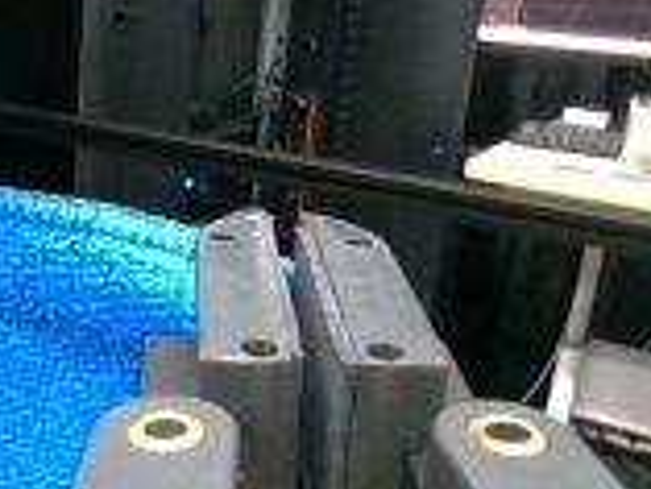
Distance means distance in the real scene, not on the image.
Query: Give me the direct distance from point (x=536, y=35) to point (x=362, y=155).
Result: Roughly 0.51m
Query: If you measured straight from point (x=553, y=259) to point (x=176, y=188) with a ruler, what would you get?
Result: Roughly 0.84m
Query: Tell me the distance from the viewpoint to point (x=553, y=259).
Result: Roughly 1.97m
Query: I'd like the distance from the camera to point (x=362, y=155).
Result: Roughly 1.93m
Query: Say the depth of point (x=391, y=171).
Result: Roughly 1.11m
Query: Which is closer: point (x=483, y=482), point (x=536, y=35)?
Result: Point (x=483, y=482)
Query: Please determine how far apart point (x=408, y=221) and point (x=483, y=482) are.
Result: Roughly 1.61m
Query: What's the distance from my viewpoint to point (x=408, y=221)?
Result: Roughly 1.67m
